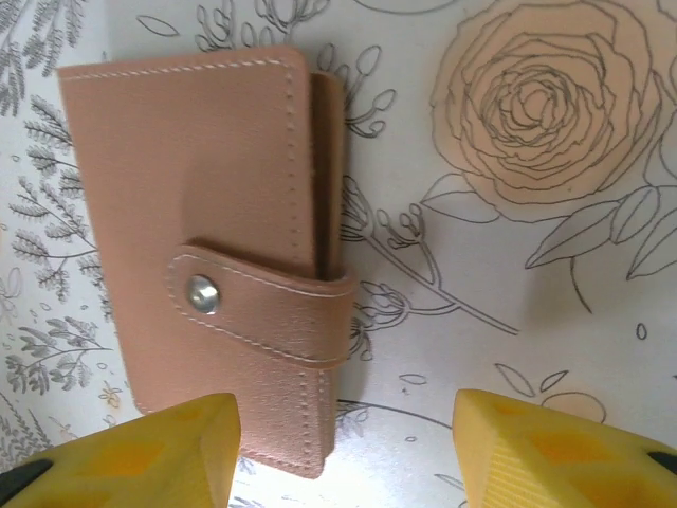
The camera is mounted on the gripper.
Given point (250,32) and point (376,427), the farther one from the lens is point (376,427).
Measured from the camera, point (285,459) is 0.114 m away.
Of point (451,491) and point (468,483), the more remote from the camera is point (451,491).
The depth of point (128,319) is 0.122 m.
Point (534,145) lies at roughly 0.075 m from the camera.
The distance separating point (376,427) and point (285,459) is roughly 0.027 m.
